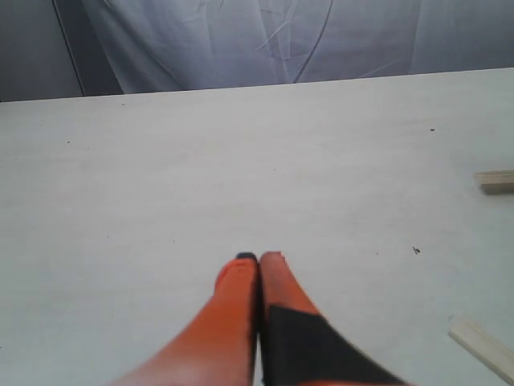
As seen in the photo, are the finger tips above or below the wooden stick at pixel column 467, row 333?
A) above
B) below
A
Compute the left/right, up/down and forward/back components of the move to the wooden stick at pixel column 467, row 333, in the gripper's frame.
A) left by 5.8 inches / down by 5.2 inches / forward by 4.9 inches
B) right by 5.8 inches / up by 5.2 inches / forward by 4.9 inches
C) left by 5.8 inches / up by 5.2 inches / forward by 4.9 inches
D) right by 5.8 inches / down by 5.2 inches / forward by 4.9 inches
D
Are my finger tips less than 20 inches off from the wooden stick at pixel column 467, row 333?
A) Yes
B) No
A
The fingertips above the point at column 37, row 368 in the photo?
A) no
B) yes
B
